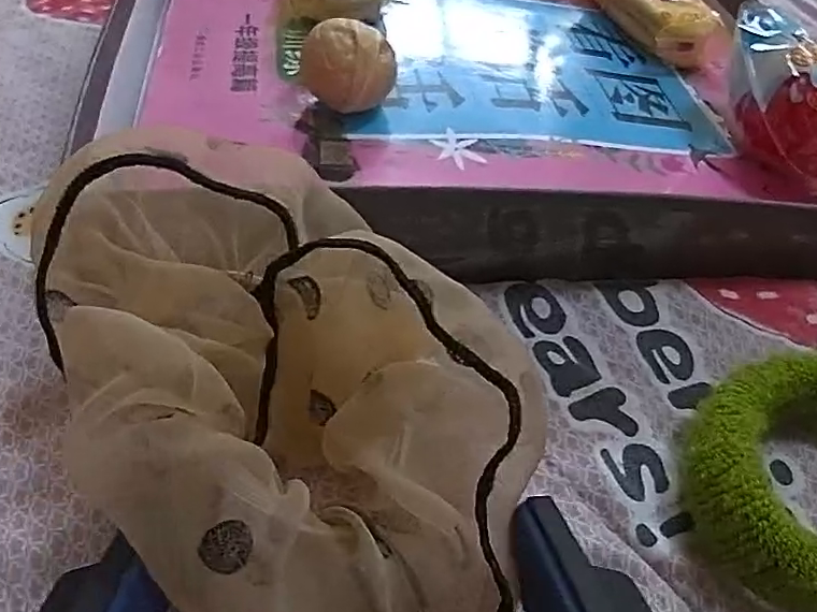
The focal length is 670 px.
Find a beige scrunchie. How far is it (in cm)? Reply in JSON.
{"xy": [329, 522], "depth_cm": 9.6}
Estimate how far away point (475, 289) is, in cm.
18.0
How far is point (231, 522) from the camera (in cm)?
9.0
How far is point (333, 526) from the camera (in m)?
0.095
